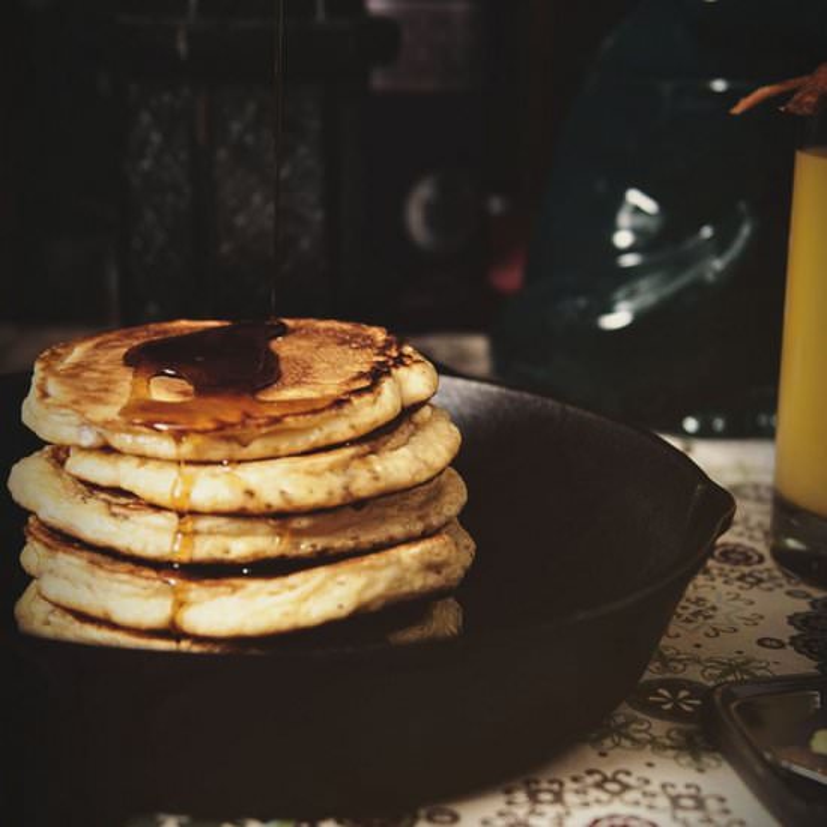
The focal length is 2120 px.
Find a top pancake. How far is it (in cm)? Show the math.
Location: (239, 427)
Edges: (23, 406), (435, 382)
Size in the image = √((435 − 23)² + (406 − 382)²) = 413 px
Physical size ≈ 11.2 cm
Distance = focal length × physical size / size in the image = 2120 × 11.2 / 413 = 57.5 cm
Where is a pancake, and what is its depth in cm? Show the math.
Location: (226, 533)
Edges: (14, 496), (456, 514)
Size in the image = √((456 − 14)² + (514 − 496)²) = 442 px
Physical size ≈ 11.7 cm
Distance = focal length × physical size / size in the image = 2120 × 11.7 / 442 = 56.1 cm
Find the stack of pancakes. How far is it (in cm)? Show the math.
Location: (235, 490)
Edges: (23, 504), (456, 472)
Size in the image = √((456 − 23)² + (504 − 472)²) = 434 px
Physical size ≈ 11.5 cm
Distance = focal length × physical size / size in the image = 2120 × 11.5 / 434 = 56.2 cm
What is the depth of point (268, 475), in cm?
54.9
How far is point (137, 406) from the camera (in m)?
0.563
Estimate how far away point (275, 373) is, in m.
0.591
